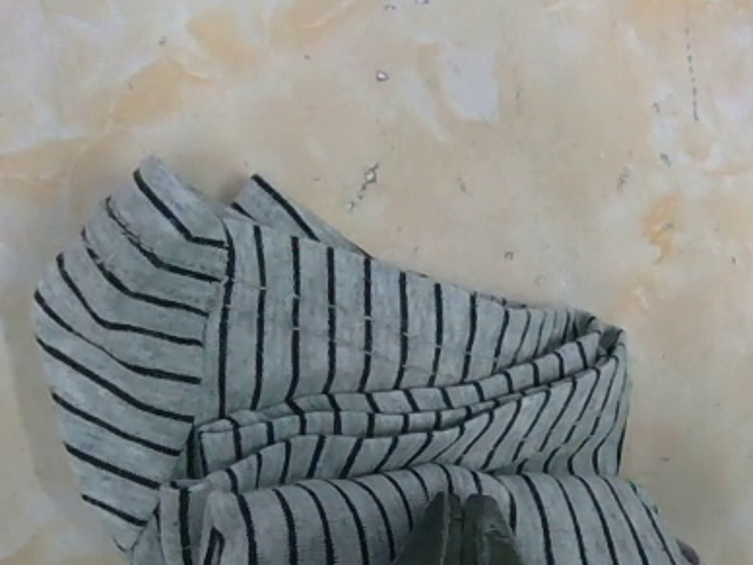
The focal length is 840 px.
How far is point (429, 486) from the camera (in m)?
0.152
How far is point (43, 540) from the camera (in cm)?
14.0
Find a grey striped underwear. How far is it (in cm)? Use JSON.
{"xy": [295, 389], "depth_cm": 15.0}
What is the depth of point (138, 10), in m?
0.142
